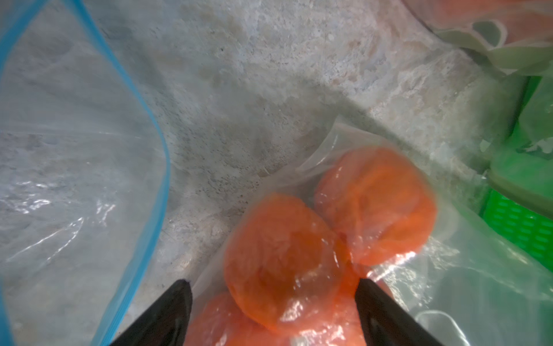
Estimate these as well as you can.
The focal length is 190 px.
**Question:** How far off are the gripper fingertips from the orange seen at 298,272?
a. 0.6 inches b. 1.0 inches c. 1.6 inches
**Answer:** a.

